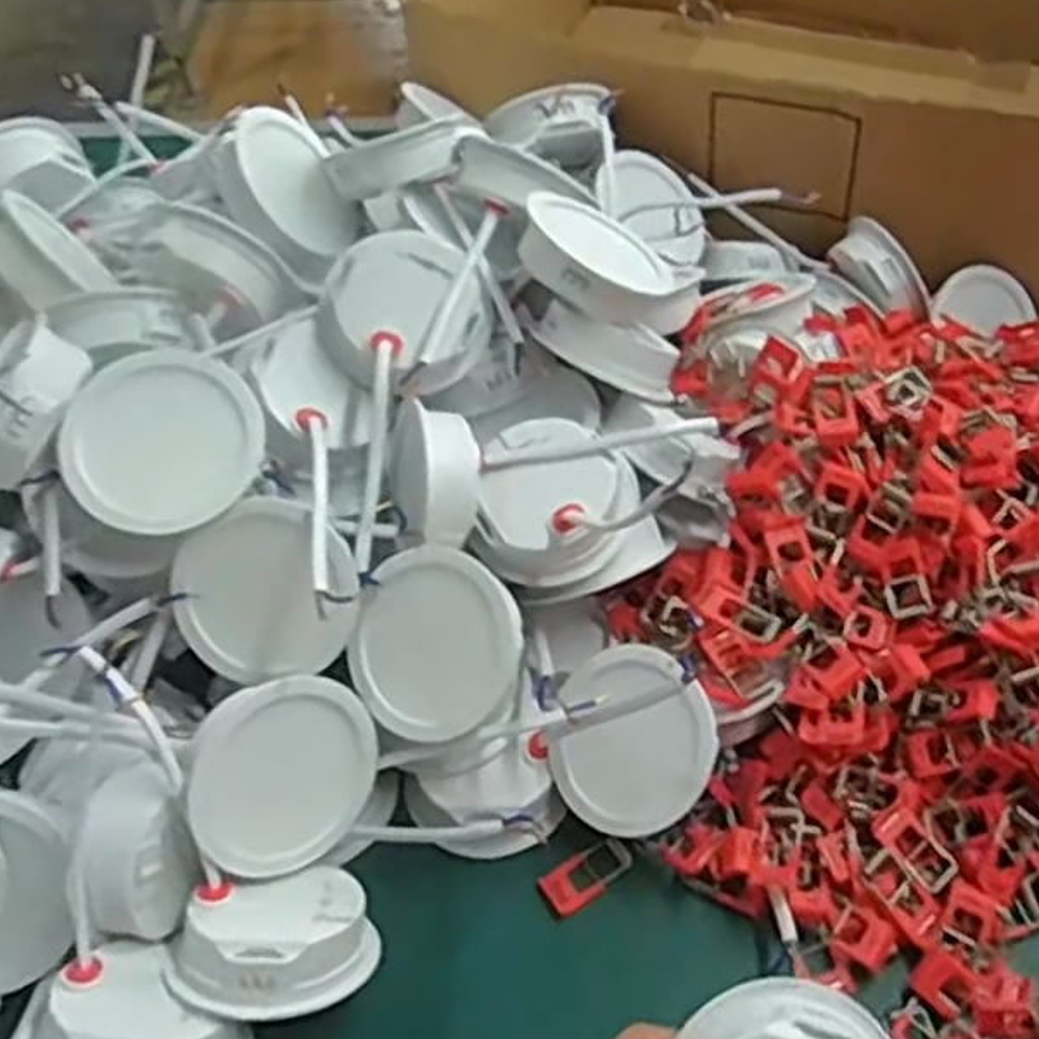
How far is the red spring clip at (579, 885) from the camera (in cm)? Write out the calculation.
Endpoints: (545, 905), (627, 845)
Actual size ≈ 4.1 cm
Size in the image = √((627 − 545)² + (905 − 845)²) = 102 px
Focal length ≈ 1130 px
Distance = focal length × actual size ÷ size in the image = 1130 × 4.1 ÷ 102 = 45.4 cm
